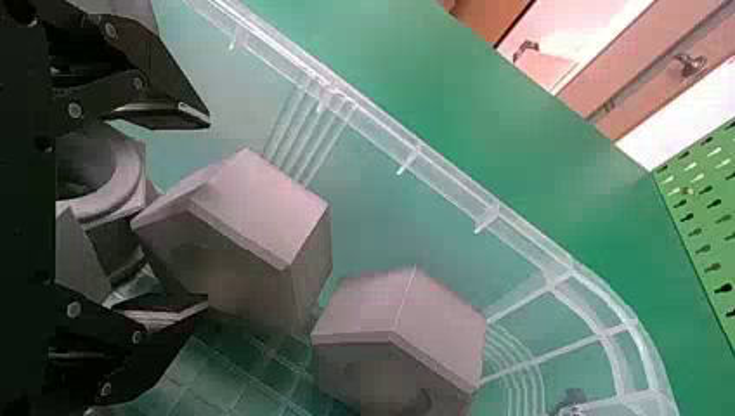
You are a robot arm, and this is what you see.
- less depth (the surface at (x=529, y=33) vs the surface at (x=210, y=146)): surface at (x=210, y=146)
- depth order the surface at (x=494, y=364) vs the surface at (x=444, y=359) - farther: surface at (x=494, y=364)
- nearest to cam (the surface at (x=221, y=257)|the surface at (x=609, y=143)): surface at (x=221, y=257)
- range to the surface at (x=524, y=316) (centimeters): 20.4
